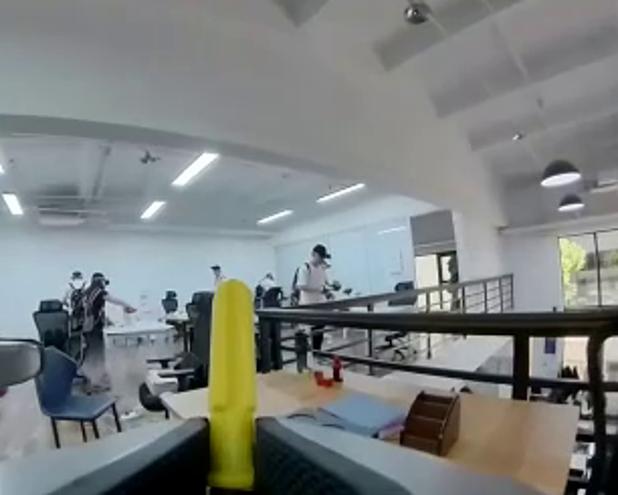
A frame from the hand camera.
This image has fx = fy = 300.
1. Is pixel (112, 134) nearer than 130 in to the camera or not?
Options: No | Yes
Yes
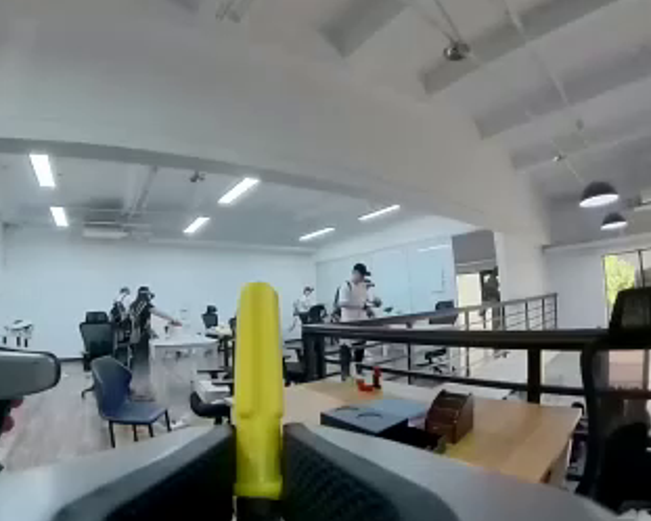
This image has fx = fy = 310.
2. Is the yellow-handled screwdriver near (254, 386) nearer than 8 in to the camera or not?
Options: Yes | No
Yes
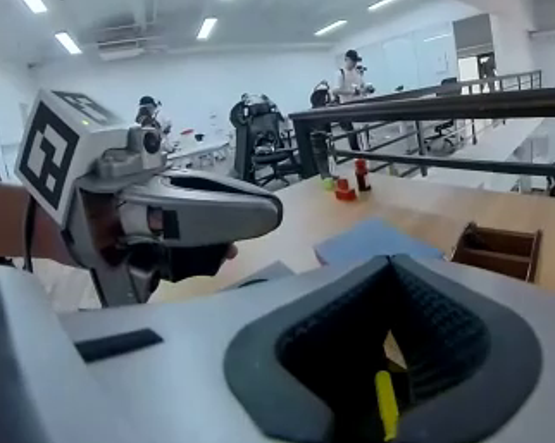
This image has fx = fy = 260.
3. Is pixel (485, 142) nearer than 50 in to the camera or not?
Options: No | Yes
No
